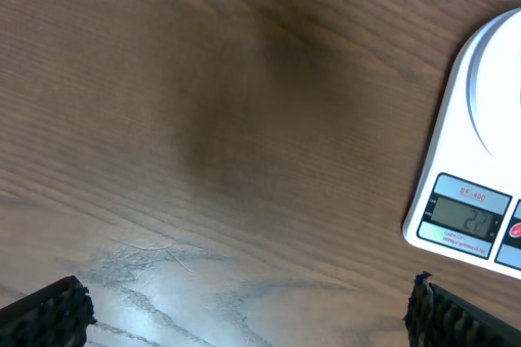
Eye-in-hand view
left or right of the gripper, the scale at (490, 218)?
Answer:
right
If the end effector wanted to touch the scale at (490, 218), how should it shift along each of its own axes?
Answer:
19.3 cm to the right, 6.8 cm down, 15.6 cm forward
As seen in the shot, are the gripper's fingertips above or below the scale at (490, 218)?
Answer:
below
